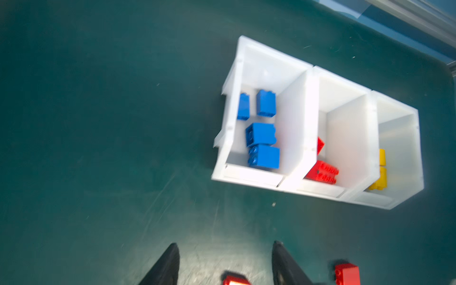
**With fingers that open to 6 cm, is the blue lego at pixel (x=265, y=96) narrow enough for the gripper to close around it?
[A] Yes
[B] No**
A

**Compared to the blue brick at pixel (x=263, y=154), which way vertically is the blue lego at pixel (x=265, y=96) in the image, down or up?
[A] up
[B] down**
A

